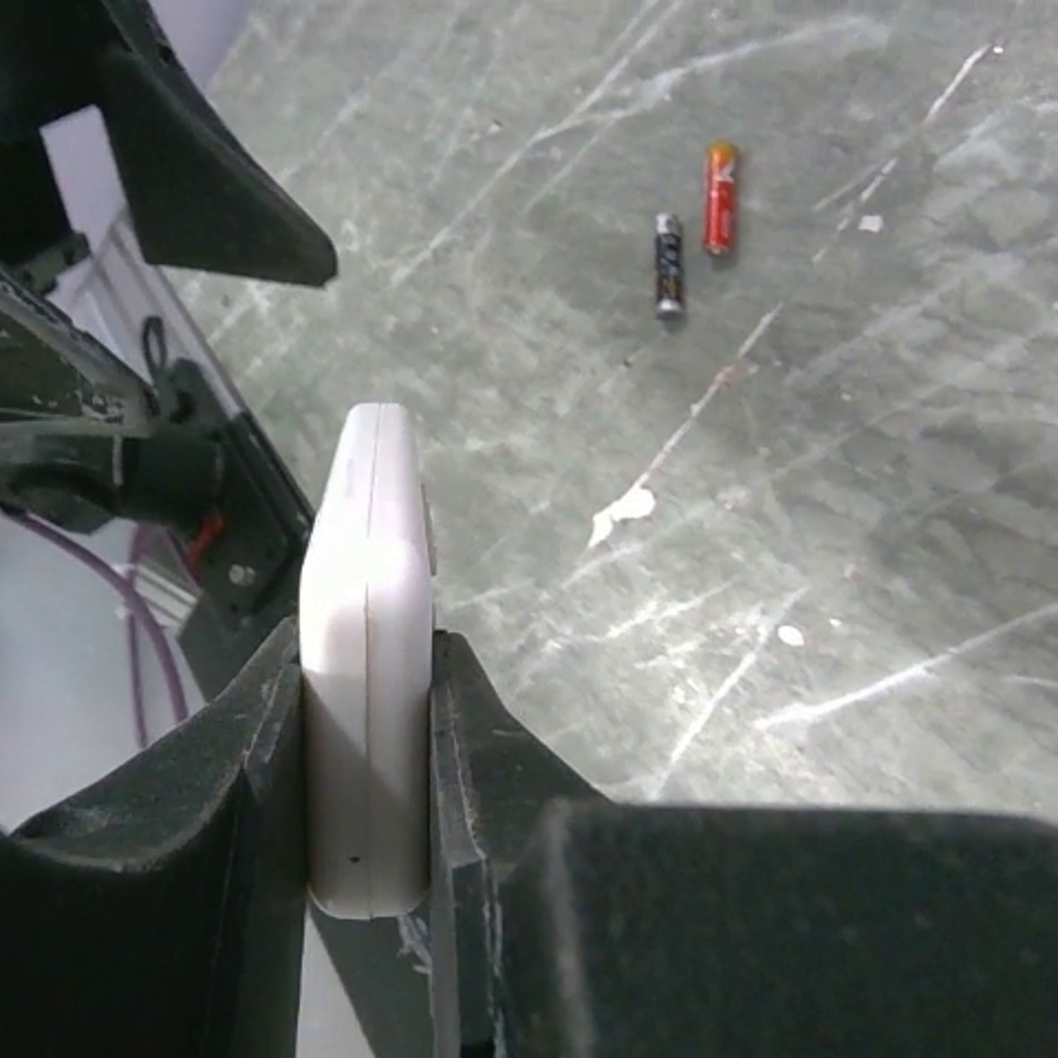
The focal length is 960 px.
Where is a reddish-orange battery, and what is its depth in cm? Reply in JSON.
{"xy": [719, 159], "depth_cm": 36.1}
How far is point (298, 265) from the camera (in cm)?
29.4
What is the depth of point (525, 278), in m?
0.435
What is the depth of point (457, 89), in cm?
49.1
